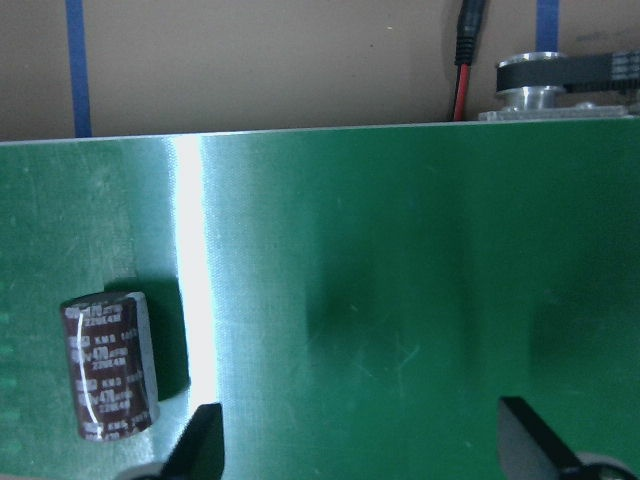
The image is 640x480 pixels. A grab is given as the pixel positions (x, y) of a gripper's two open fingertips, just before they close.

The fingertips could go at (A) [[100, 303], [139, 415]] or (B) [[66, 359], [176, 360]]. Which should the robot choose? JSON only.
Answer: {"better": "B", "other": "too_narrow"}

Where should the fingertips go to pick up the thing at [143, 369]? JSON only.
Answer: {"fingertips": [[59, 378], [186, 339]]}

